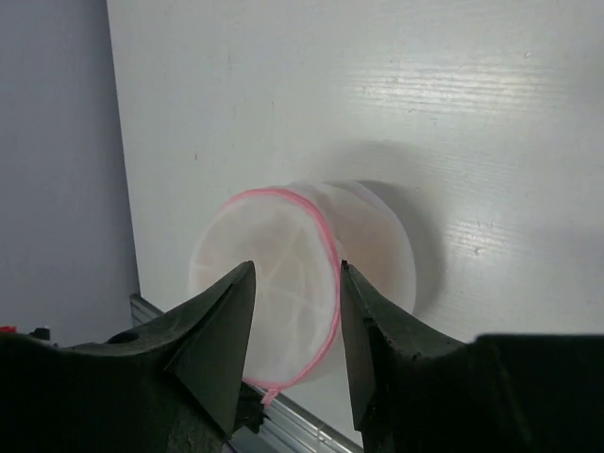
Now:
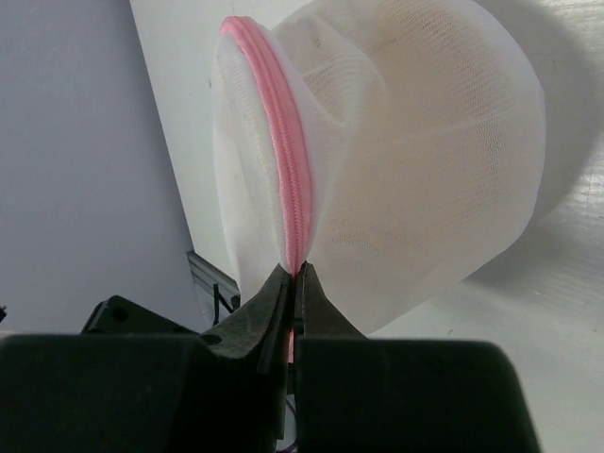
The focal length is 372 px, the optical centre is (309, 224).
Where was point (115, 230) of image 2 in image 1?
[60, 272]
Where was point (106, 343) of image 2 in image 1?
on the gripper
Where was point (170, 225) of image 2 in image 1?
[117, 267]
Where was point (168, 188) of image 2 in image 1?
[120, 232]
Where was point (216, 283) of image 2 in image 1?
hidden
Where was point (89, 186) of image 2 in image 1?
[40, 227]
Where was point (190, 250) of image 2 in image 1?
[134, 293]
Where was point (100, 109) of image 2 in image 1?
[64, 152]
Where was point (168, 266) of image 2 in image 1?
[109, 309]
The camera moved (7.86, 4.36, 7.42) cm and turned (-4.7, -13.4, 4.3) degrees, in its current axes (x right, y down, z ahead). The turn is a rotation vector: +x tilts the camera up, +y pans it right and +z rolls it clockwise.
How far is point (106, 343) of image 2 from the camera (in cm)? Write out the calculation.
Same point in image 1: it moves with the camera, so can't triangulate
Depth by eye ~ 3.4 cm
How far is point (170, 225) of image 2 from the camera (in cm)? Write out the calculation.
Same point in image 1: (117, 267)
Lens distortion: small
Corrected for the turn = (117, 267) rotated by (4.7, 13.4, -4.3) degrees = (220, 244)
Disparity in x = 220 - 170 = 50 px
Pixels from centre = 220 - 309 = -89 px
Depth = (focal length * move right - pixels from centre * move ahead) / disparity = (372 * 7.86 - (-89) * 7.42) / 50 = (2923.92 - (-660.38)) / 50 = 3584.3 / 50 = 71.7 cm
